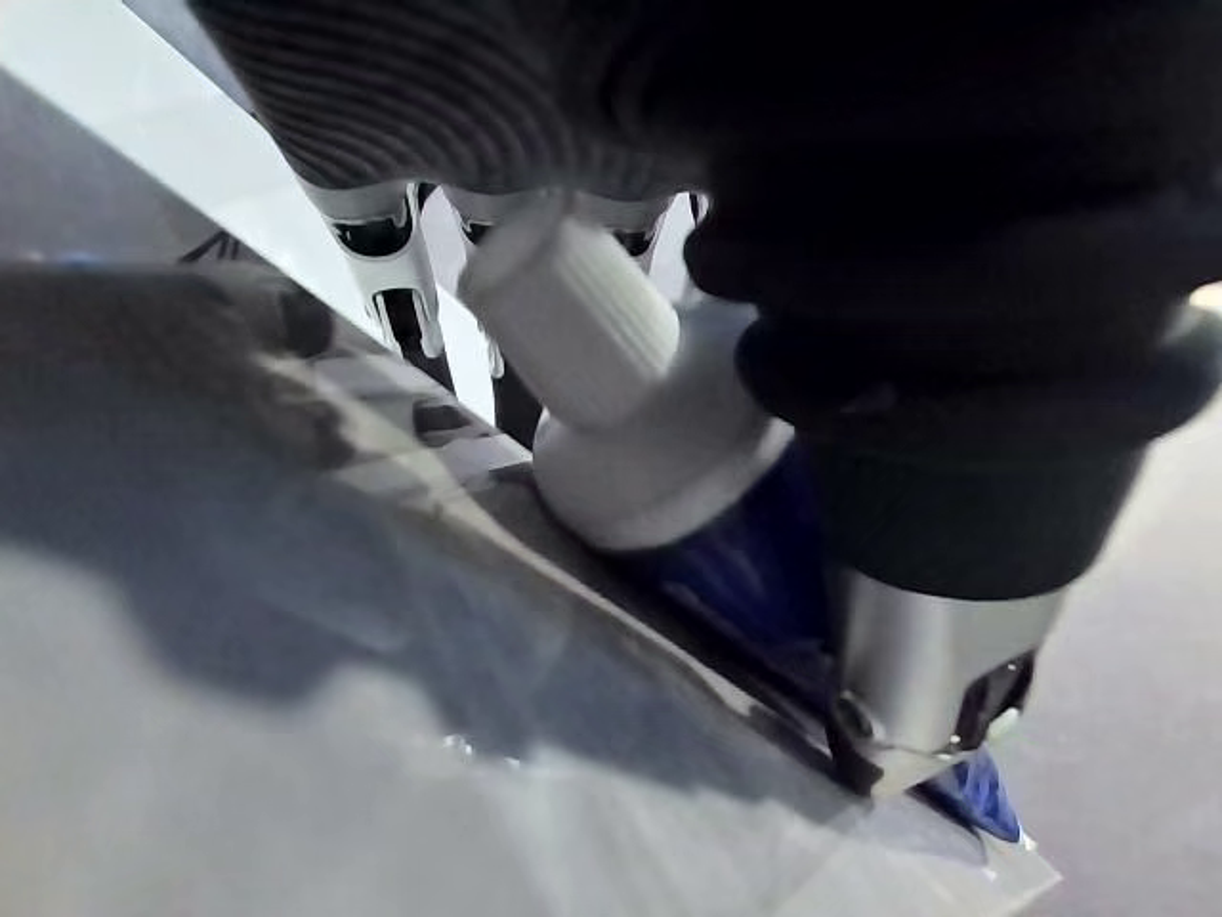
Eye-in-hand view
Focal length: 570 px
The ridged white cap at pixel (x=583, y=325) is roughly 0.024 metres across.
